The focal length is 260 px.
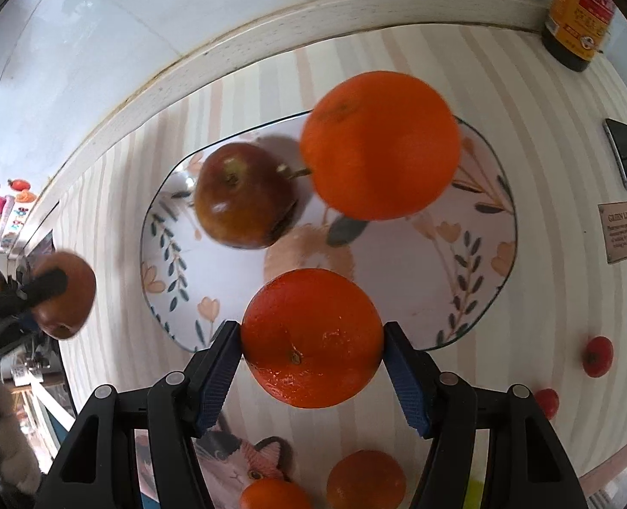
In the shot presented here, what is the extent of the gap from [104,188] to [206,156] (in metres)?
0.227

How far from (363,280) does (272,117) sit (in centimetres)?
15.3

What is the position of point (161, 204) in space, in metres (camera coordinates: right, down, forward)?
(-0.132, -0.044, 0.201)

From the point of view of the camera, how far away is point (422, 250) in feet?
0.502

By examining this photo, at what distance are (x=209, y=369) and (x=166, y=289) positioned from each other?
0.492 ft

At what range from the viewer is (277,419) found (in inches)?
6.99

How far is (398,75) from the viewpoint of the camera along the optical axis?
0.098 meters

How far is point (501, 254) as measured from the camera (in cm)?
12.3

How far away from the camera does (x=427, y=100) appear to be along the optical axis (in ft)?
0.312

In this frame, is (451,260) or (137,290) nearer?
(451,260)

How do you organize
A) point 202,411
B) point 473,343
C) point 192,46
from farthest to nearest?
point 192,46 > point 473,343 > point 202,411

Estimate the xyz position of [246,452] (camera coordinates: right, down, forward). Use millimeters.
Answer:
(-59, 176, 183)

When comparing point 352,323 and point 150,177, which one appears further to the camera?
point 150,177

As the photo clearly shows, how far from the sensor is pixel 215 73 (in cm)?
22.0

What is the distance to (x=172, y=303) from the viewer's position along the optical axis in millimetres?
194

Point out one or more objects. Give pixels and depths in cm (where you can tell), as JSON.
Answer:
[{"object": "large orange", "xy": [381, 144], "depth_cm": 9.7}, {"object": "dark red apple", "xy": [243, 195], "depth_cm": 13.2}, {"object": "sauce bottle", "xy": [578, 13]}, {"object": "cat mat", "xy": [235, 464], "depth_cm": 18.5}, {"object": "small card", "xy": [620, 232]}, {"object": "plate", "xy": [154, 232], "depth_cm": 20.2}]

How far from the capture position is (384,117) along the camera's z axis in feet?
0.308

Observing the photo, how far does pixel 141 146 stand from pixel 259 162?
9.33 inches
